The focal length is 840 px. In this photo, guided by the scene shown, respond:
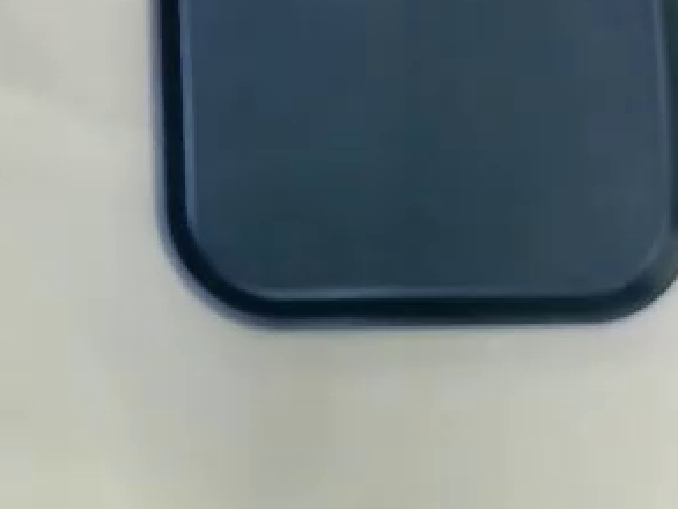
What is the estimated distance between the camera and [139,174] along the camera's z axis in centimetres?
39.5

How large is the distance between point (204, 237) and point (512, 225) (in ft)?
0.48

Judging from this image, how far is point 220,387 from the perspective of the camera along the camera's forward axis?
0.40 meters

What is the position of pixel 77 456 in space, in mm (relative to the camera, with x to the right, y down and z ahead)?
(-130, 102, 401)

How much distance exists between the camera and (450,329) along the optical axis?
406mm

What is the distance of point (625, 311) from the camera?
0.40 meters

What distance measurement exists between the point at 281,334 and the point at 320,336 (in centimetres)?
1.9

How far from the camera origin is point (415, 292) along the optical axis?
40.3 cm

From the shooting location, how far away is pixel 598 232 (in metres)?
0.41

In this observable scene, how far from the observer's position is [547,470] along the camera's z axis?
0.41 m

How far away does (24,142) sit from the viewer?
391mm

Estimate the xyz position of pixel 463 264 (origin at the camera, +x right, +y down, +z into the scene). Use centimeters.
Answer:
(6.0, 0.5, 40.3)

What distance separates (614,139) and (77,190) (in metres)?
0.26

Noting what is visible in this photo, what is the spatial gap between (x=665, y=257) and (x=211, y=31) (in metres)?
0.25

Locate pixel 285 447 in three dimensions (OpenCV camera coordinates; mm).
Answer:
(-25, 94, 406)

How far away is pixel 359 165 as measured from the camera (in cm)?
39.8

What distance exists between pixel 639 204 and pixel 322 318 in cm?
16.8

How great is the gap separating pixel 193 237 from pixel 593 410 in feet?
0.71
